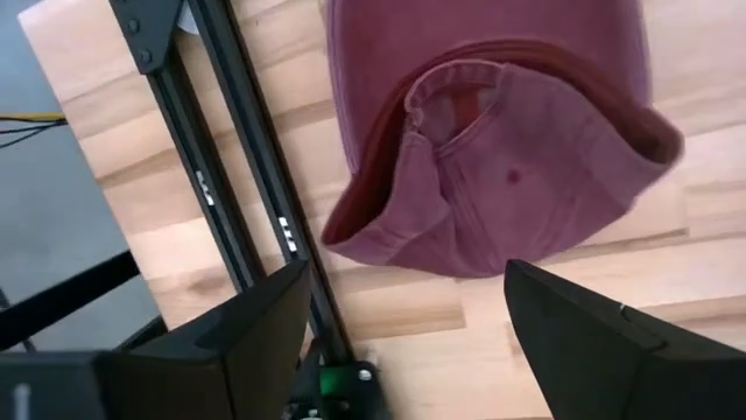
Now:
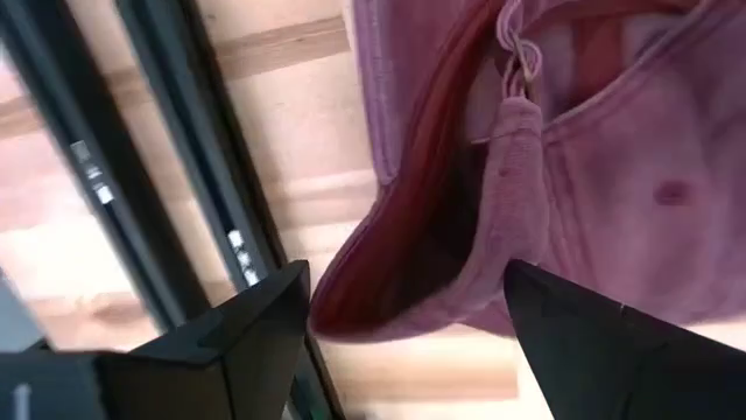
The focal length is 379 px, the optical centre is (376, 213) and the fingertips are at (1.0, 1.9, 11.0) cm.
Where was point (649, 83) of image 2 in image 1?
[492, 120]
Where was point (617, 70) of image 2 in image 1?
[476, 115]
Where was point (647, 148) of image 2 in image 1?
[497, 153]
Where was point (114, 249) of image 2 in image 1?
[214, 234]
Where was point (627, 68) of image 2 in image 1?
[480, 114]
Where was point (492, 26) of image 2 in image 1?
[402, 102]
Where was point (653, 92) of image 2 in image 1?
[495, 125]
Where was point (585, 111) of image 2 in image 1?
[463, 136]
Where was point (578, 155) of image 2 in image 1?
[463, 159]
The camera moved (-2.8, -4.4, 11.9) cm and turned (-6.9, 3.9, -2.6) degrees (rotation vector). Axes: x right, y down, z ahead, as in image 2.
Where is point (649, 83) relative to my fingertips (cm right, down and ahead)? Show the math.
Same point in image 1: (492, 120)
Lens distortion: small
Corrected for the turn = (492, 120) rotated by (6.9, -3.9, 2.6) degrees = (473, 77)
Disparity in x = 473 - 649 = -176 px
Pixels from centre = 473 - 376 = 97 px
Depth = (focal length * move right - pixels from centre * move ahead) / disparity = (379 * (-2.8) - 97 * 11.9) / (-176) = (-1061.2 - 1154.3) / (-176) = -2215.5 / (-176) = 12.6 cm
Right of the camera = (x - centre x) * depth / focal length = (649 - 376) * 12.6 / 379 = 9.1 cm
Down from the camera = (y - centre y) * depth / focal length = (83 - 213) * 12.6 / 379 = -4.3 cm
Offset = (right, down, depth) - fingertips = (9.1, -4.3, 12.6) - (1.0, 1.9, 11.0) = (8.1, -6.2, 1.6) cm
Between the fingers? no
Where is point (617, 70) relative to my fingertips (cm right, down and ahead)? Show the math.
Same point in image 1: (476, 115)
Lens distortion: small
Corrected for the turn = (476, 115) rotated by (6.9, -3.9, 2.6) degrees = (458, 71)
Disparity in x = 458 - 617 = -159 px
Pixels from centre = 458 - 376 = 82 px
Depth = (focal length * move right - pixels from centre * move ahead) / disparity = (379 * (-2.8) - 82 * 11.9) / (-159) = (-1061.2 - 975.8) / (-159) = -2037 / (-159) = 12.8 cm
Right of the camera ~ 8.3 cm
Down from the camera ~ -4.9 cm
Offset = (right, down, depth) - fingertips = (8.3, -4.9, 12.8) - (1.0, 1.9, 11.0) = (7.3, -6.8, 1.8) cm
Between the fingers? no
